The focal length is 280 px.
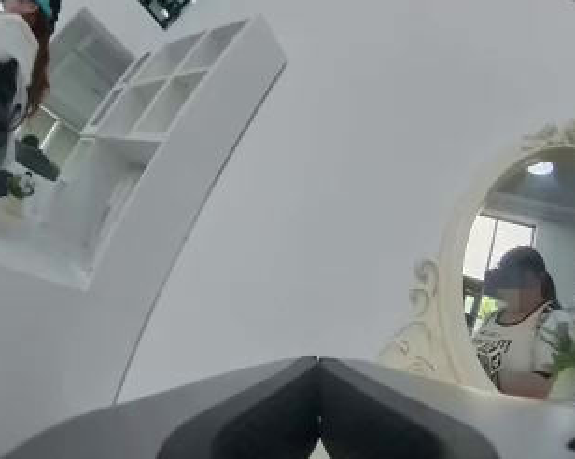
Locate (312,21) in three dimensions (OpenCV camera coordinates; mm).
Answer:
(106, -1047, 1216)

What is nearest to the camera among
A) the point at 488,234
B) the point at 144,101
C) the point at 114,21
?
the point at 488,234

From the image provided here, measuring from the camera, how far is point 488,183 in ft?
1.710

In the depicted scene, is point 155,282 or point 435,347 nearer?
point 435,347

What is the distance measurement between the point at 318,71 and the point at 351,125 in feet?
1.194

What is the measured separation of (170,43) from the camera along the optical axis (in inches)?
50.63

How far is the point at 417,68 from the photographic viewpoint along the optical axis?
79.3cm

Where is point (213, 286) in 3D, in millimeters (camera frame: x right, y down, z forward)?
(-220, 169, 828)

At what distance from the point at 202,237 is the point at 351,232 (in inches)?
19.99

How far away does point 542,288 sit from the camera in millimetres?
423

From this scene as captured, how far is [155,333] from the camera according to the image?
875 millimetres

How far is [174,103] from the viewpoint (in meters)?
1.073

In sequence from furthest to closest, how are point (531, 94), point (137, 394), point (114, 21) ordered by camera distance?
point (114, 21) > point (137, 394) > point (531, 94)

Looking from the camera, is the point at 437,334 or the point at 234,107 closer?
the point at 437,334

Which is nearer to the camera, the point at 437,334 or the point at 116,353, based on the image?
the point at 437,334

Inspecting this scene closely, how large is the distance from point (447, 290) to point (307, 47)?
1155 mm

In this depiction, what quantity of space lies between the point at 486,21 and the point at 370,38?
0.455 m

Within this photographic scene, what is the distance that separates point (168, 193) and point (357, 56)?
84.1 centimetres

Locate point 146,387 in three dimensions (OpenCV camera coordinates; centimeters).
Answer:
(-46.1, 50.6, 81.1)

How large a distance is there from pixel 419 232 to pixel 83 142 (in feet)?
5.370

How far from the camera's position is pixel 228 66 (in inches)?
35.89

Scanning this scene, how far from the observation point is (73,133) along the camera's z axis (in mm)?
5030

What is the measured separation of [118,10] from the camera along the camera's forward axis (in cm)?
209.7
